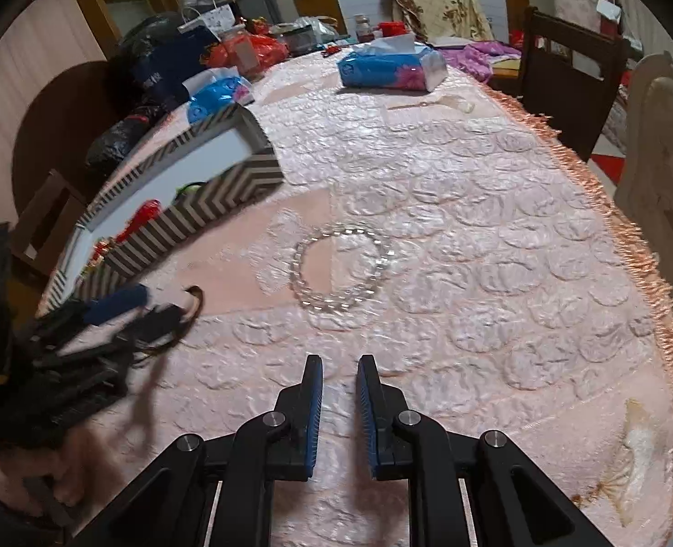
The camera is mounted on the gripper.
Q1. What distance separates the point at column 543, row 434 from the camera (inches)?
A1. I'd estimate 3 inches.

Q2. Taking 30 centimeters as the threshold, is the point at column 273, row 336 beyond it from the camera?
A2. no

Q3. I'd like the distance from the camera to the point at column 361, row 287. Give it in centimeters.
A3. Close to 15 centimeters.

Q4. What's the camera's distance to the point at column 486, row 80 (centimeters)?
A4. I'd estimate 121 centimeters.

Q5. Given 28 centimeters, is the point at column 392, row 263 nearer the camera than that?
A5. yes

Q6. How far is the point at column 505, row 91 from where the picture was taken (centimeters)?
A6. Looks like 126 centimeters.

